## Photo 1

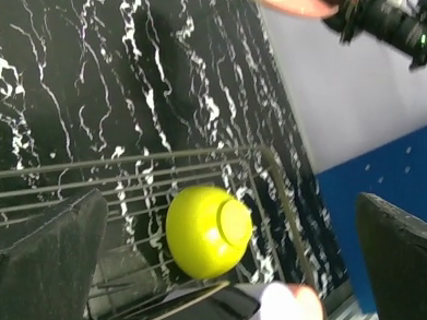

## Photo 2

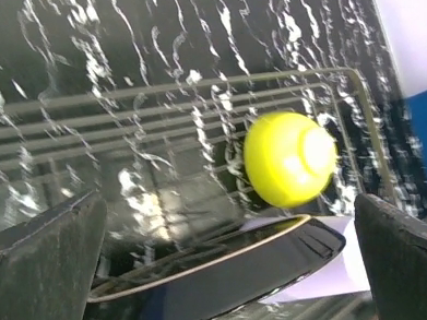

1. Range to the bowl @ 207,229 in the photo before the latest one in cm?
46.4 cm
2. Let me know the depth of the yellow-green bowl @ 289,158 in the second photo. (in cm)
44.0 cm
